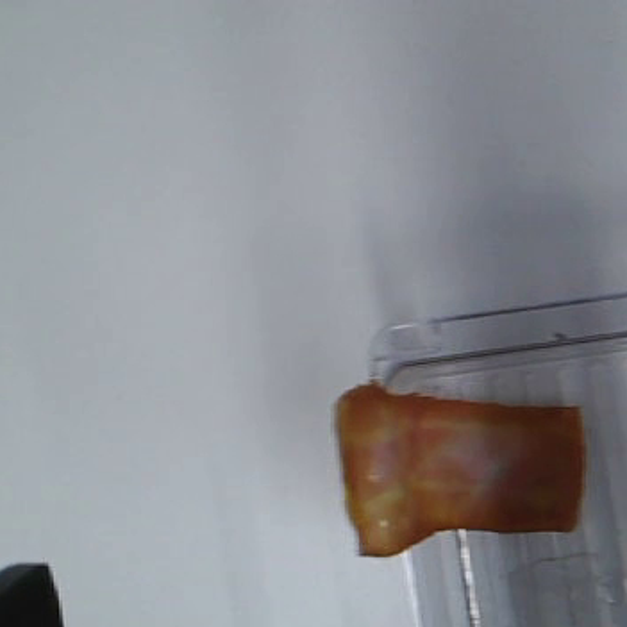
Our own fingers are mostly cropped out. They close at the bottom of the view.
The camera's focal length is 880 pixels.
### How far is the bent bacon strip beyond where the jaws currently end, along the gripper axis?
15.4 cm

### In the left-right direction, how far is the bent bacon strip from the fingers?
right by 0.9 cm

